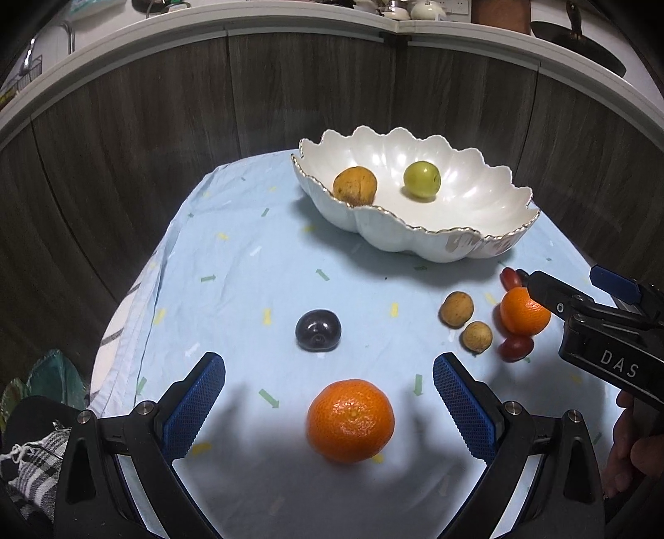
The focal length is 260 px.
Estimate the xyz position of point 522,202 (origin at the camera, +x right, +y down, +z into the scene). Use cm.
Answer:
(22.5, -9.3, 22.3)

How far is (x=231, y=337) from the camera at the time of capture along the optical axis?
0.561ft

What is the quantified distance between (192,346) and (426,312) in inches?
7.08

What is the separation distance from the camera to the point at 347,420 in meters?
0.104

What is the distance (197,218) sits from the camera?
0.888 feet

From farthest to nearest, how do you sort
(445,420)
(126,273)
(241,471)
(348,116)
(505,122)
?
(348,116)
(126,273)
(505,122)
(445,420)
(241,471)

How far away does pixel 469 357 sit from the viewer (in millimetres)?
160

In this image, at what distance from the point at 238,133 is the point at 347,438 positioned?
525mm

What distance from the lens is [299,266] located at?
223mm

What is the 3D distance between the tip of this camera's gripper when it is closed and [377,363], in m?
0.048

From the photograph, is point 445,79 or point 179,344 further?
point 445,79

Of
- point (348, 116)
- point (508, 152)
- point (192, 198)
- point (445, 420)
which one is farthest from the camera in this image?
point (348, 116)

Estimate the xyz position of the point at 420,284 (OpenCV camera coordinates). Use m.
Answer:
(0.078, 0.002, 0.210)

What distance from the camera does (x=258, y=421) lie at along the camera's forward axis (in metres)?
0.131

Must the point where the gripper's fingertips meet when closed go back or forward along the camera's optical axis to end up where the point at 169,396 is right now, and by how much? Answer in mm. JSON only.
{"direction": "back", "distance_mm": 61}

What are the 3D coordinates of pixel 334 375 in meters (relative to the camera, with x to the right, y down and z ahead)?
(0.003, 0.060, 0.155)

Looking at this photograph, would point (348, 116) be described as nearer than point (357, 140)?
No

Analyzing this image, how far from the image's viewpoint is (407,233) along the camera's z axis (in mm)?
172

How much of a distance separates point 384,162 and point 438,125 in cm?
32.5

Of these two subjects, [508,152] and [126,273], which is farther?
[126,273]

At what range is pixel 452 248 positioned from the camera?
0.563ft

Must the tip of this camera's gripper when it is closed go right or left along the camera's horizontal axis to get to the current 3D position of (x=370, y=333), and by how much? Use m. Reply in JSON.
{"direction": "right", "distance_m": 0.030}

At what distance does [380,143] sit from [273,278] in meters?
0.277

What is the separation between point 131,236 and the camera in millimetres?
404

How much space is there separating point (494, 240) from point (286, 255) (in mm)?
180

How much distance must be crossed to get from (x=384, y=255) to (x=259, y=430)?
181 mm

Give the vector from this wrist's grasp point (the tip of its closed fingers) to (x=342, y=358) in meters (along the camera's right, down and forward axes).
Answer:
(0.009, 0.016, 0.033)
